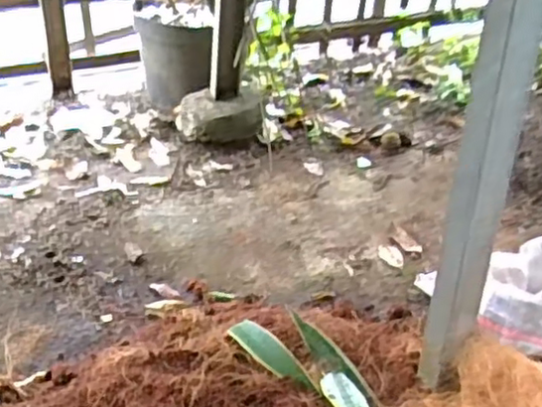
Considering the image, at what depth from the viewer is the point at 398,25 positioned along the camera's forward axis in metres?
2.408

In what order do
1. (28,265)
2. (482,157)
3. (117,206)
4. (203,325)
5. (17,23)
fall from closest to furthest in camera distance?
(482,157), (203,325), (28,265), (117,206), (17,23)

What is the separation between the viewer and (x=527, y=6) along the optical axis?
824 millimetres

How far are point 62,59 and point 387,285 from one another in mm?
1201

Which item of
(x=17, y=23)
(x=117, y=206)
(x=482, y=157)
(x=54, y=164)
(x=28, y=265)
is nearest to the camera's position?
(x=482, y=157)

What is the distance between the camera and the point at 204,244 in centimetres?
139.6

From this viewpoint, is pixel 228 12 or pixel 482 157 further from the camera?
pixel 228 12

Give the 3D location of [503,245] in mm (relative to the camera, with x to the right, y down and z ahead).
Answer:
(477, 91, 1456)

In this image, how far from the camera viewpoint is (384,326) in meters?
1.119

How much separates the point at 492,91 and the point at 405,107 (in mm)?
1200

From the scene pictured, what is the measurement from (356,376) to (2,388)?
0.551 meters

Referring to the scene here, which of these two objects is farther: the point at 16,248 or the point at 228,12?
the point at 228,12

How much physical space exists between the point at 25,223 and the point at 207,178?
0.455 metres

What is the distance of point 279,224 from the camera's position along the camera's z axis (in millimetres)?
1482

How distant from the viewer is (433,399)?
35.52 inches

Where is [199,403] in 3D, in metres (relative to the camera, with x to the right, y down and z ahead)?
(-0.102, 0.286, 0.936)

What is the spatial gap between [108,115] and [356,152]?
694mm

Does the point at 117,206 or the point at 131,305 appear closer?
the point at 131,305

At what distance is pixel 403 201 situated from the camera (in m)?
1.579

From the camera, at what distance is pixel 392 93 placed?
83.54 inches

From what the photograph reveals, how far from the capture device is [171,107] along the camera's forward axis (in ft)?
6.149

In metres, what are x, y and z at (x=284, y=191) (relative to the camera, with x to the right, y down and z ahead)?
(0.029, -0.028, 1.602)

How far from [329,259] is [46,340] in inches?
22.77
